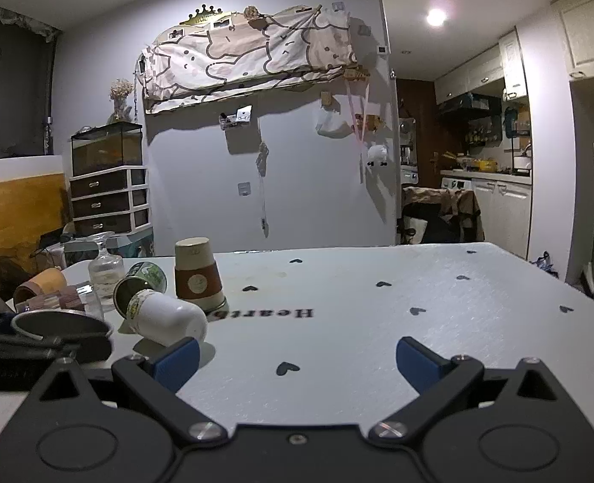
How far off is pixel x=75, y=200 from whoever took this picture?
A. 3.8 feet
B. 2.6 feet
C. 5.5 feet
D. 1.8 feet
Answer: A
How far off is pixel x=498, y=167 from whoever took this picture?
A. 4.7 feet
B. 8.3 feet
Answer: B
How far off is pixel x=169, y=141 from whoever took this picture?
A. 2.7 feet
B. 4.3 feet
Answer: B
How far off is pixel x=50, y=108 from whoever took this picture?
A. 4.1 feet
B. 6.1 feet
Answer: A
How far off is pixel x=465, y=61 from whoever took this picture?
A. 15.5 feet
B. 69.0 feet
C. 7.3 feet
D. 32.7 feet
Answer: C
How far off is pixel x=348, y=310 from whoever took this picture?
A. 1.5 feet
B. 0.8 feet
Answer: A
